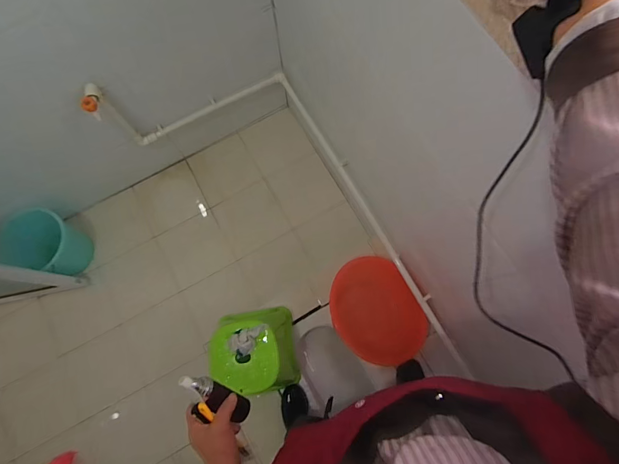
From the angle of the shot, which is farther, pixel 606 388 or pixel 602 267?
pixel 602 267

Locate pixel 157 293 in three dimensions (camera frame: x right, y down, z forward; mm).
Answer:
(-748, 302, 1692)

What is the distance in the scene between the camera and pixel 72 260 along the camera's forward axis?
62.92 inches

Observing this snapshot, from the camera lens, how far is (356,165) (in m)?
1.371

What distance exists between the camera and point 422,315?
1312 mm

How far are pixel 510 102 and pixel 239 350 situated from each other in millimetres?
961

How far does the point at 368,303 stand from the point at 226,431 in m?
0.839

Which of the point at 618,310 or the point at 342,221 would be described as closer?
the point at 618,310

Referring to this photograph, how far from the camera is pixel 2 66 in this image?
4.893 ft

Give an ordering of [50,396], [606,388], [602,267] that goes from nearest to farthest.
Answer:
[606,388]
[602,267]
[50,396]

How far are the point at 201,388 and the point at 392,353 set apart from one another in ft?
2.938

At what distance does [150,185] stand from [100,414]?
114.1 cm

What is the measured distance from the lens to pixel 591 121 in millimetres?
265

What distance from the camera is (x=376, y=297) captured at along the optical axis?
1.289 meters

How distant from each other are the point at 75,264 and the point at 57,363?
1.609 ft

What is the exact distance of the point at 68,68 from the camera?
1567 millimetres

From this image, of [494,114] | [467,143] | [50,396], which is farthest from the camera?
[50,396]

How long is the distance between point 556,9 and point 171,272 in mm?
1709

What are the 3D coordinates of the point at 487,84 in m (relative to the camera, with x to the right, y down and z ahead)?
(0.320, -0.265, 0.633)

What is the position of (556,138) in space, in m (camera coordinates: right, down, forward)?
(0.217, -0.082, 0.310)

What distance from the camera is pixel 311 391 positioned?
1365 mm

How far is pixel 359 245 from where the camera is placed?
157.3 cm
